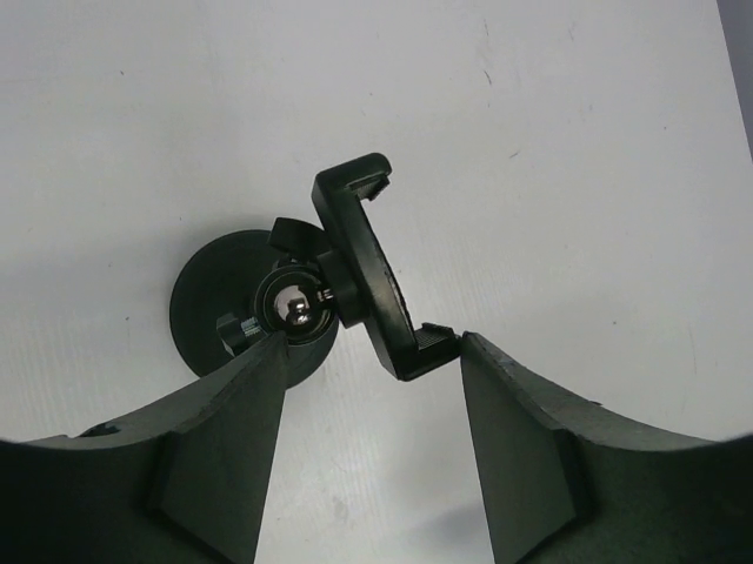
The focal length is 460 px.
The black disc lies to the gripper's left.
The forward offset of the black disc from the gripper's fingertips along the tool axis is 0.11 metres.
